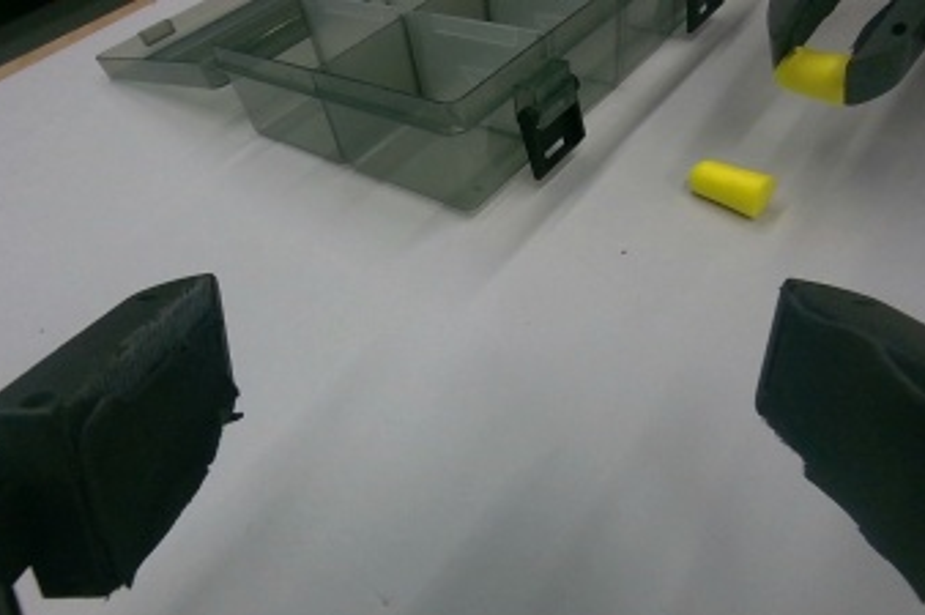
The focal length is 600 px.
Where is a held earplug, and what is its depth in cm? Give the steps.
Pixel: (814, 72)
Edges: (776, 68), (843, 79)
Apparent size = sqrt((843 - 776)^2 + (79 - 68)^2) = 68 px
Physical size: about 1.8 cm
Distance from the camera = focal length * physical size / apparent size = 600 * 1.8 / 68 = 15.9 cm
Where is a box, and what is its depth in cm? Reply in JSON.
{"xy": [422, 140], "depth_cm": 19.2}
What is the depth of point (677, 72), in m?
0.244
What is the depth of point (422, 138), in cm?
19.1
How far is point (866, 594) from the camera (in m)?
0.112
